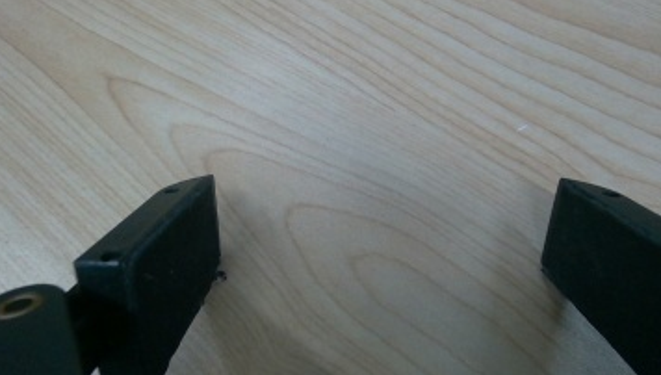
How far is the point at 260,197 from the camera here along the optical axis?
0.112 m

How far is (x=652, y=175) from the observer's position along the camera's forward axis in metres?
0.112

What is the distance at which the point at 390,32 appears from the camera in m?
0.138

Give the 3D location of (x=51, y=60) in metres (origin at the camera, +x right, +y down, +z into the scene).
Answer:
(-0.094, -0.043, 0.137)

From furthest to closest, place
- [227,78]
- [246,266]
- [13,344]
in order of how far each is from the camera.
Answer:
[227,78] > [246,266] > [13,344]

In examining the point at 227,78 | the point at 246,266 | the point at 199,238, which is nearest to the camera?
the point at 199,238

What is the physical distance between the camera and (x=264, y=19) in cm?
14.3

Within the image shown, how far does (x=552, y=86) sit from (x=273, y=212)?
96 mm

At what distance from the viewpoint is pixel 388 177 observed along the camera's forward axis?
11.3 centimetres

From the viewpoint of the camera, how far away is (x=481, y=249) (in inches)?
4.08

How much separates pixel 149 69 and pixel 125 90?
1.0 centimetres

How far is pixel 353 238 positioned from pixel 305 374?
0.113 ft

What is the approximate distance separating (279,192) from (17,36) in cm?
11.4

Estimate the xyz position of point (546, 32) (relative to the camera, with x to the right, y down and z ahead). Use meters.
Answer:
(0.075, -0.054, 0.137)

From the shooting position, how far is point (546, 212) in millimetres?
108

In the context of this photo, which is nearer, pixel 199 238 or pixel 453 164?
pixel 199 238

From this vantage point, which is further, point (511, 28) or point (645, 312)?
point (511, 28)

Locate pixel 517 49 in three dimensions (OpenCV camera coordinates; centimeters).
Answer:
(6.3, -4.7, 13.4)

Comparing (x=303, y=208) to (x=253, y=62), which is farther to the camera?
(x=253, y=62)

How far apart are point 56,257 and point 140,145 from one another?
37mm

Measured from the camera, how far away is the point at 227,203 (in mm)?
112

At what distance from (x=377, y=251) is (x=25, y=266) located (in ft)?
0.300

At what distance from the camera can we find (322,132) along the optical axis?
0.396 ft
